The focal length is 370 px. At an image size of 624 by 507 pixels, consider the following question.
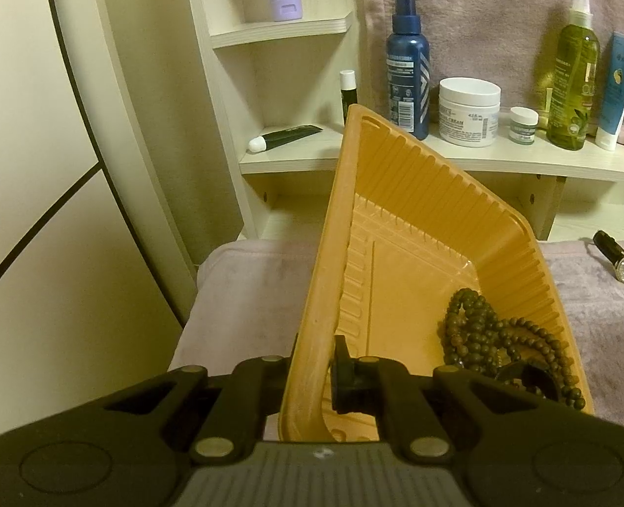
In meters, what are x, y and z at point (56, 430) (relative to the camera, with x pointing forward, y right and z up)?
(0.055, -0.052, -0.035)

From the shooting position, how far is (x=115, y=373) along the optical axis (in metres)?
0.451

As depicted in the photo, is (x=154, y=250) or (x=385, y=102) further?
(x=154, y=250)

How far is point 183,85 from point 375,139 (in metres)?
0.261

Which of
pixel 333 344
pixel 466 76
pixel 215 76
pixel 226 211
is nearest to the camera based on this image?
pixel 333 344

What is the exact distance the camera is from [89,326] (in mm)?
409

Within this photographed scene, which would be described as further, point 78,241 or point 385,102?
point 78,241

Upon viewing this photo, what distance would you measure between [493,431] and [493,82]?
379 mm

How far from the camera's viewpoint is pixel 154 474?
0.050 meters

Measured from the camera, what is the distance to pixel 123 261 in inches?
19.10

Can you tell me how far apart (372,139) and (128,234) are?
0.388 m

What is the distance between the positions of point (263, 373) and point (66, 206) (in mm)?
407

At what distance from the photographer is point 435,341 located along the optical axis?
0.240 m

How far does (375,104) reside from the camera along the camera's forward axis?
0.365 m

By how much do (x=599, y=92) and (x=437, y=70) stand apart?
0.202 metres

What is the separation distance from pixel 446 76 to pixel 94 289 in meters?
0.492

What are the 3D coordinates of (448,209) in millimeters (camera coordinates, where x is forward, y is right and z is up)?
(317, 124, 40)

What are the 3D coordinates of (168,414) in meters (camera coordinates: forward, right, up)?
(0.068, -0.030, -0.034)

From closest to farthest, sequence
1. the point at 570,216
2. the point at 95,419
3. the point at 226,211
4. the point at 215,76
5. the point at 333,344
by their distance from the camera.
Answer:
the point at 95,419, the point at 333,344, the point at 215,76, the point at 570,216, the point at 226,211

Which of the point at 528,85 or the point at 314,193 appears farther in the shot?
the point at 314,193

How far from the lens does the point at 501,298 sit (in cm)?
29.3

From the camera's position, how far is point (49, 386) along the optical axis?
1.061ft

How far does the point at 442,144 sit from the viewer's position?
337 millimetres
